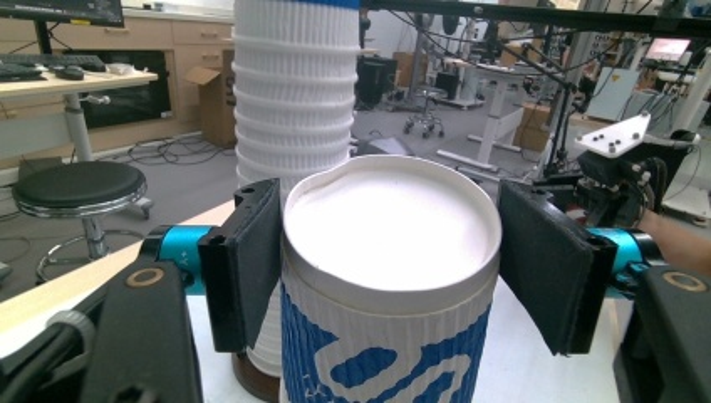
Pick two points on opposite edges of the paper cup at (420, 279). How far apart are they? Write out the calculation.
True size ≈ 5.2 cm
Opposite edges: (282, 278), (495, 280)
Apparent size = √((495 - 282)² + (280 - 278)²) = 213 px
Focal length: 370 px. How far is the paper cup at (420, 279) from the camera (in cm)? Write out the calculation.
Depth = focal length × true size / apparent size = 370 × 5.2 / 213 = 9.0 cm
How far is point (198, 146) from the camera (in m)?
2.556
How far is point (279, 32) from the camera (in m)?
0.193
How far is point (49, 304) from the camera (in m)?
0.363
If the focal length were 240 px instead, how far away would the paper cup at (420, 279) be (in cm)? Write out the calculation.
Depth = focal length × true size / apparent size = 240 × 5.2 / 213 = 5.9 cm
